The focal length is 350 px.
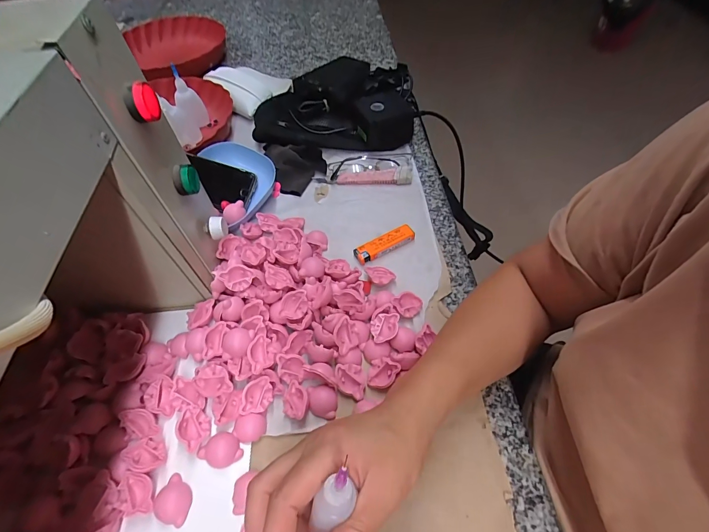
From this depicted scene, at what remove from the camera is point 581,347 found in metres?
0.246

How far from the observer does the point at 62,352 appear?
34.7cm

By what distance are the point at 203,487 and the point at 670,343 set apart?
0.356m

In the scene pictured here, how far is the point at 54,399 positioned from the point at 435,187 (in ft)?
1.637

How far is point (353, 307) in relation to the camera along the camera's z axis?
0.386 metres

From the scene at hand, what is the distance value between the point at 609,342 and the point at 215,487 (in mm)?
327

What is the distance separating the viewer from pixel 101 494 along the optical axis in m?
0.288

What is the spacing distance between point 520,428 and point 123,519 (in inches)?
13.72

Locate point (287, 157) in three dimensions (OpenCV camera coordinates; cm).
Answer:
(-10.2, -16.6, 54.1)

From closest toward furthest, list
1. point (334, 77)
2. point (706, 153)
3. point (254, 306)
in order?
point (706, 153) → point (254, 306) → point (334, 77)

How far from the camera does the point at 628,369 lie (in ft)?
0.717

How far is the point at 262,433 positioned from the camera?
33.3cm

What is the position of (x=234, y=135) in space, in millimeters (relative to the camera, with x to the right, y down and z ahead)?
(-212, -231, 625)

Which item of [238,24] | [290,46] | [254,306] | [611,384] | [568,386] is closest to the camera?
[611,384]

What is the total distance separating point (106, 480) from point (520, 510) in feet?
1.140

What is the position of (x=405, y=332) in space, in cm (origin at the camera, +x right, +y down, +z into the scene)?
(5.5, 7.2, 38.0)

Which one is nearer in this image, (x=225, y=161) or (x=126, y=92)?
(x=126, y=92)

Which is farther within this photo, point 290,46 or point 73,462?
point 290,46

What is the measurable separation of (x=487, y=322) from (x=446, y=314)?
0.079 meters

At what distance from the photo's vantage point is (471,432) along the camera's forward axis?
32.7 cm

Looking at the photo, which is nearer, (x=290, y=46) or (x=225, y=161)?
(x=225, y=161)

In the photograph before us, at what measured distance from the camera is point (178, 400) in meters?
0.329

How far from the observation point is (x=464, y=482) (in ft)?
1.007
